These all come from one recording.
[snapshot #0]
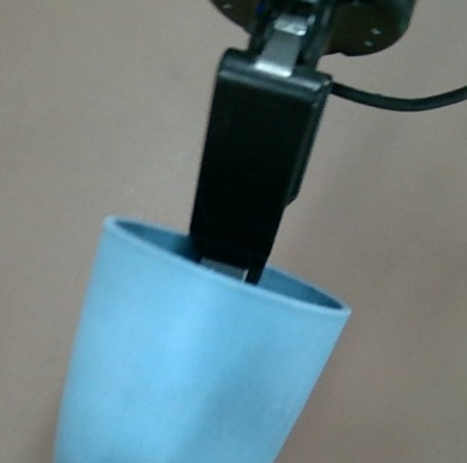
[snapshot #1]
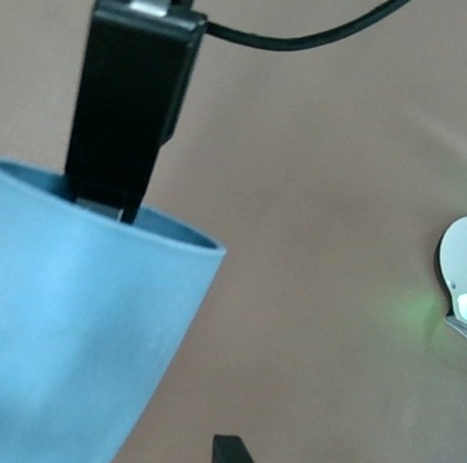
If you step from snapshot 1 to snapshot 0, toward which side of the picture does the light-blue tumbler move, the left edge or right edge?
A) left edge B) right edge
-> B) right edge
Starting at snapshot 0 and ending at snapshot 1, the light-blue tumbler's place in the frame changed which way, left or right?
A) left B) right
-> A) left
